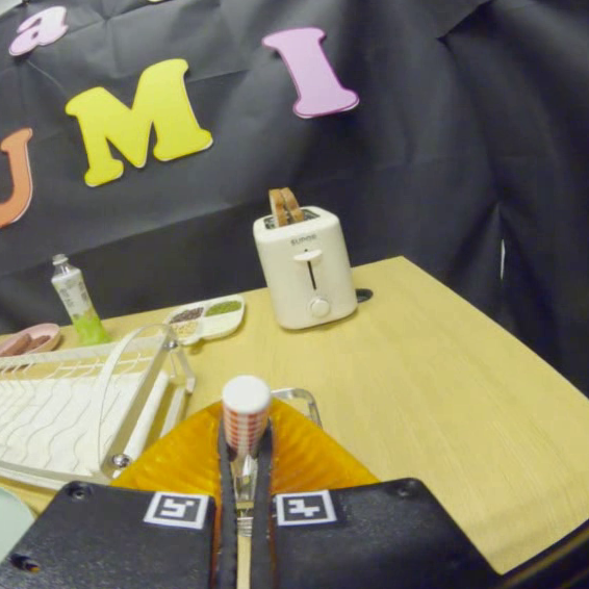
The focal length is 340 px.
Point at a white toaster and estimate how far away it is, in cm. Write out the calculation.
Location: (300, 248)
Endpoints: (264, 277), (346, 256)
Size in the image = √((346 - 264)² + (277 - 256)²) = 85 px
Real size ≈ 12.2 cm
Distance = focal length · real size / size in the image = 340 · 12.2 / 85 = 48.8 cm
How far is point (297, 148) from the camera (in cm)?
74.7
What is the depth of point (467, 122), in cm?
67.2
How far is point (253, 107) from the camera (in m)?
0.72
